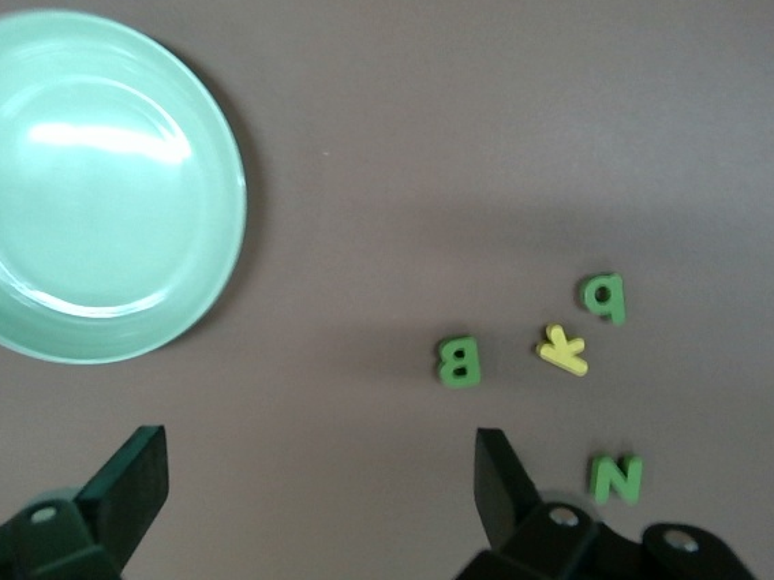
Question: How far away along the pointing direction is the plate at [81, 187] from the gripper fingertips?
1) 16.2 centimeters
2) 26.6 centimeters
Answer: 1

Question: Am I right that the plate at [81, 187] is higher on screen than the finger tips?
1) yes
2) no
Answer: 1

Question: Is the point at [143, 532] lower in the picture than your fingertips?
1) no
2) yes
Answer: 2

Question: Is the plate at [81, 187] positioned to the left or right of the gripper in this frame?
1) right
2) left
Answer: 2

